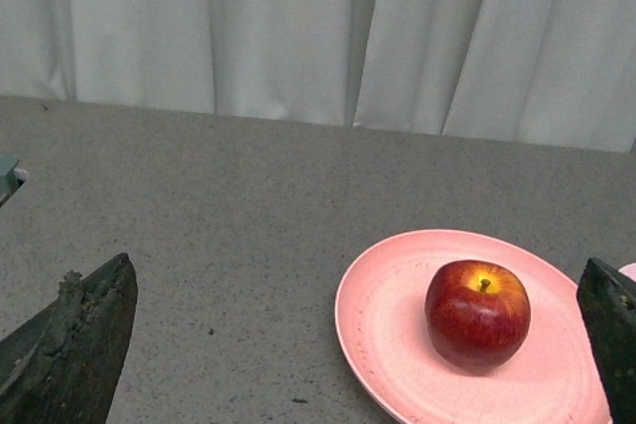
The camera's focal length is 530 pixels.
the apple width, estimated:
75 mm
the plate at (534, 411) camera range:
394 mm
